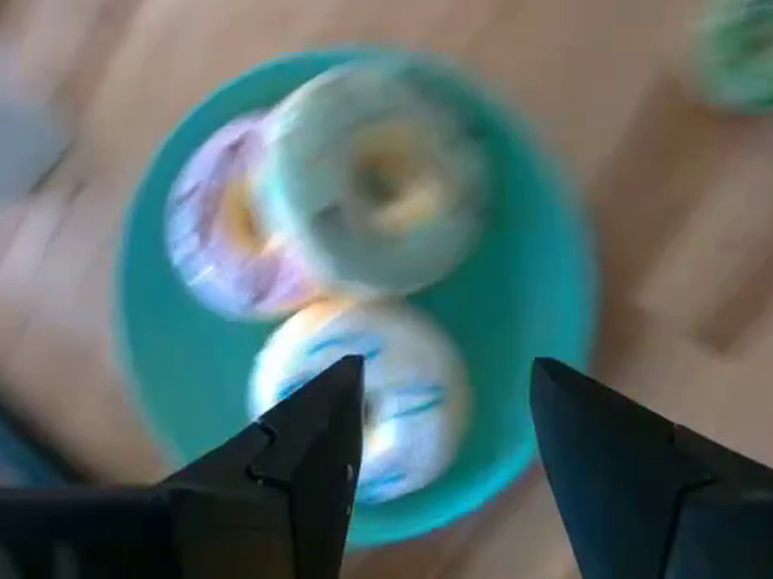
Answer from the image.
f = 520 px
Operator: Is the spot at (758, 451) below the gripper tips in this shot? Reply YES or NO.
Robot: YES.
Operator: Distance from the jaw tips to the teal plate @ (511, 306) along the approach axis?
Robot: 10.1 centimeters.
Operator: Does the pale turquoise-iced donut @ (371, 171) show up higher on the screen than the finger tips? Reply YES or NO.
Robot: YES.
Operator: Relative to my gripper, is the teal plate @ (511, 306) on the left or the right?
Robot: Right.
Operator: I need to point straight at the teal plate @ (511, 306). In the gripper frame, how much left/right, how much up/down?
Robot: 3.1 centimeters to the right / 2.1 centimeters down.
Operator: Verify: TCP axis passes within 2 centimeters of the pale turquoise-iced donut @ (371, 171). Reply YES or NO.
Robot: NO.
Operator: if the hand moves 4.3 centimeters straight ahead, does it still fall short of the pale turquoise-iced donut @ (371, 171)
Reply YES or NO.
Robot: YES.
